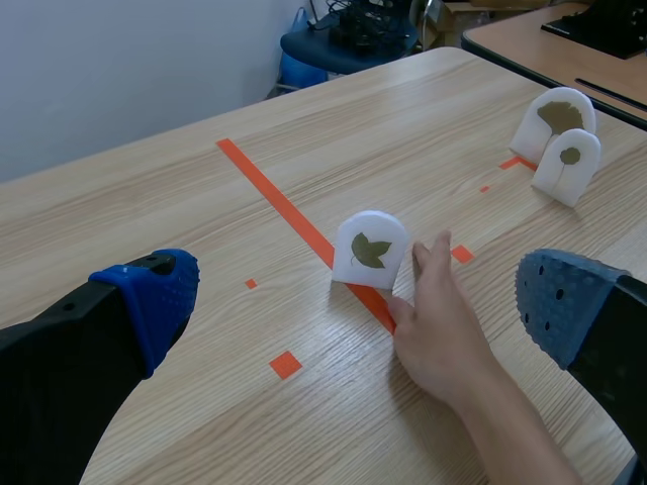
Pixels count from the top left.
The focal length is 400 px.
Input: Of the point at <120, 150> and the point at <291, 350>, which is a longer way from the camera? Tell me briefly.
Output: The point at <120, 150>, it's more distant.
Input: Is the point at <355, 434> nearer the camera than the point at <594, 244> is? Return a boolean.
Output: true
Input: Given the point at <466, 37> and the point at <99, 325>, return the one closer to the camera. Tell me briefly.
Output: the point at <99, 325>
Input: In this picture, how far from the camera is the point at <406, 438>? Tell me briefly.
Output: The camera is 0.295 m from the point at <406, 438>.
